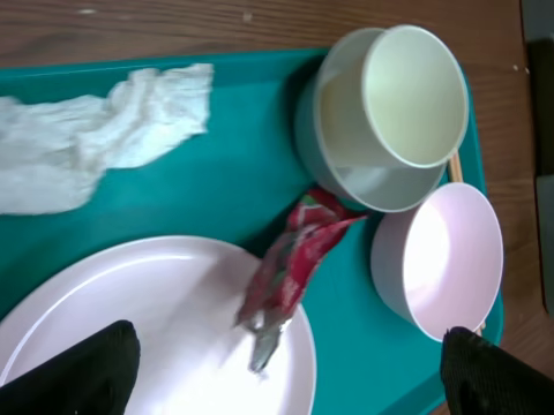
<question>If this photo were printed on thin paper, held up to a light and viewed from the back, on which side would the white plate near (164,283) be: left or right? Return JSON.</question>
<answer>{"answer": "right"}</answer>
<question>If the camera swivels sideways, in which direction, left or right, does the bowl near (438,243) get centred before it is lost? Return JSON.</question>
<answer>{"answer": "right"}</answer>
